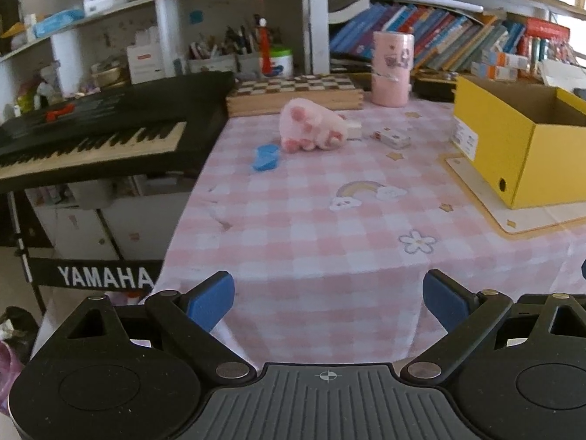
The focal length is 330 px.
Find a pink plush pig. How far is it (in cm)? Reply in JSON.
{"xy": [307, 125], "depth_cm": 47.3}
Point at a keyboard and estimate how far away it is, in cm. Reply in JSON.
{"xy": [164, 125], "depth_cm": 58.9}
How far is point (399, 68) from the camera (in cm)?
64.1
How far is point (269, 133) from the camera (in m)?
0.572
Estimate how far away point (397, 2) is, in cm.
75.9
